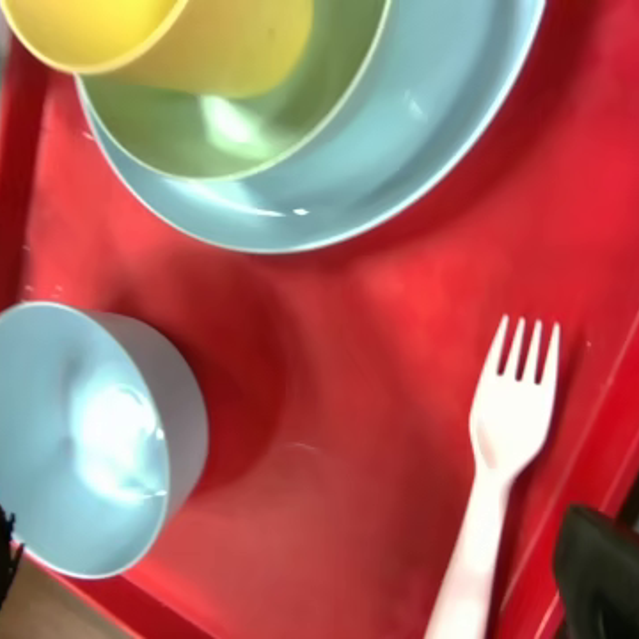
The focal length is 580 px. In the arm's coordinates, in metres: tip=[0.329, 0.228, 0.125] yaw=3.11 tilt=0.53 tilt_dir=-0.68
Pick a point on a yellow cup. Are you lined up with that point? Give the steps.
Yellow cup: pixel (217, 47)
Where the gripper would land: (430, 374)
Error right in the image: about -0.050 m
Error up in the image: about 0.101 m
Image right, in the arm's axes = (cos(yaw), sin(yaw)) = (cos(3.11), sin(3.11)) = (-1.000, 0.032)
Image up, in the arm's axes = (-sin(yaw), cos(yaw)) = (-0.032, -1.000)
Move = error right * image right + error up * image up = -0.050 * (-1.000, 0.032) + 0.101 * (-0.032, -1.000) = (0.047, -0.103) m
Goal = tip + move = (0.329, 0.228) + (0.047, -0.103) = (0.376, 0.125) m
Length of the move = sqrt(0.047^2 + (-0.103)^2) = 0.113 m
Lined up (within 0.02 m)? 0.113 >= 0.02, so no
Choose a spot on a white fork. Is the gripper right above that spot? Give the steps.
White fork: pixel (512, 409)
Where the gripper would land: (430, 374)
Error right in the image: about 0.028 m
Error up in the image: about -0.008 m
Image right, in the arm's axes = (cos(yaw), sin(yaw)) = (cos(3.11), sin(3.11)) = (-1.000, 0.032)
Image up, in the arm's axes = (-sin(yaw), cos(yaw)) = (-0.032, -1.000)
Move = error right * image right + error up * image up = 0.028 * (-1.000, 0.032) + (-0.008) * (-0.032, -1.000) = (-0.028, 0.009) m
Goal = tip + move = (0.329, 0.228) + (-0.028, 0.009) = (0.301, 0.237) m
Length of the move = sqrt((-0.028)^2 + 0.009^2) = 0.029 m
Lined up (within 0.02 m)? 0.029 >= 0.02, so no
